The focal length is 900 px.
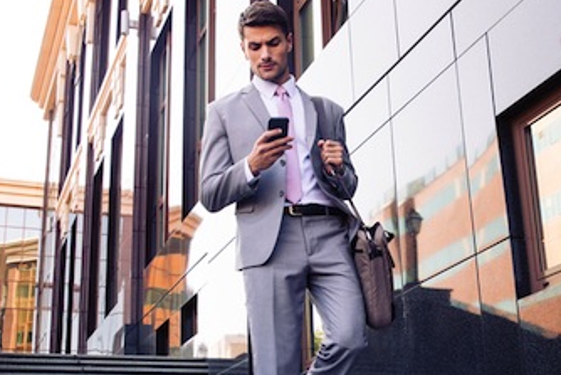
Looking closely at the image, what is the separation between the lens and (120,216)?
19.2m

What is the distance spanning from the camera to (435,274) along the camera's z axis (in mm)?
6776

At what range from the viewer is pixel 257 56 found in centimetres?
373

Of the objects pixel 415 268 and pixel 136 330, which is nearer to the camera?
pixel 415 268

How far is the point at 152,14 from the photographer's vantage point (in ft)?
62.1

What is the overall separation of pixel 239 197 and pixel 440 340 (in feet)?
11.3

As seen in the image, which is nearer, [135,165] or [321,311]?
[321,311]

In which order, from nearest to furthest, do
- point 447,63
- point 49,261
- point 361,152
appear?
point 447,63 < point 361,152 < point 49,261

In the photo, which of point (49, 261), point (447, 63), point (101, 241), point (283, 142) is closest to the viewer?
point (283, 142)

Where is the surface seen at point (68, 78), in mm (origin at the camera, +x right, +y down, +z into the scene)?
(-7218, -3715, 31968)

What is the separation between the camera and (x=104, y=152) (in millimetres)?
22798

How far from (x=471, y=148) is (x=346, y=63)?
2.79m

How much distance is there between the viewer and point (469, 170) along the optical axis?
6454 mm

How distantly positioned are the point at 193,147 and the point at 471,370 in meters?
9.81

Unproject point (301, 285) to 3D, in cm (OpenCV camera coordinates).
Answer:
(8, 39, 356)

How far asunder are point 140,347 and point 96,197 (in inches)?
304

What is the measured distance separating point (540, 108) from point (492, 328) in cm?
151

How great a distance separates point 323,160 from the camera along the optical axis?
11.8ft

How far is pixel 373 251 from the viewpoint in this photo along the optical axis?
3.57m

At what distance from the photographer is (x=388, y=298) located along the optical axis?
11.6ft

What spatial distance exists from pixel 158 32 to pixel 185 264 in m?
6.02

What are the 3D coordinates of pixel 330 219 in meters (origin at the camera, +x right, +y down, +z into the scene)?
(0.20, 0.13, 3.61)
